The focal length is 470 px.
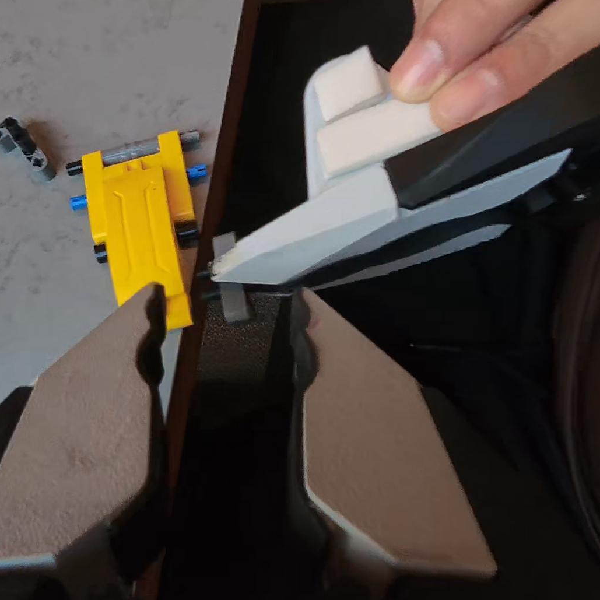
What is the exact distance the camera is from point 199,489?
0.16 m

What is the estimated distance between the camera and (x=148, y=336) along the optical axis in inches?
4.04

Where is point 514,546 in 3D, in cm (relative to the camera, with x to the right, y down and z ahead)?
(2.9, 3.5, 6.8)

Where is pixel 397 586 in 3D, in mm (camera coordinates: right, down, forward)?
(12, 39, 62)

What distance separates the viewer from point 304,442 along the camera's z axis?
0.263 ft

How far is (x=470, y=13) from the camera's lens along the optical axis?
124mm

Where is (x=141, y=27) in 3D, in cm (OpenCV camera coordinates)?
(-7.2, -11.9, 21.0)

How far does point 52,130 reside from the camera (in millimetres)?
194

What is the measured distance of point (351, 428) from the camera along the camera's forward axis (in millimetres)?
85

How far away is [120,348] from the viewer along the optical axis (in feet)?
0.32

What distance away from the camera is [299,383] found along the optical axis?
0.354 ft

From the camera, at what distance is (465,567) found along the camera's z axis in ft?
0.21
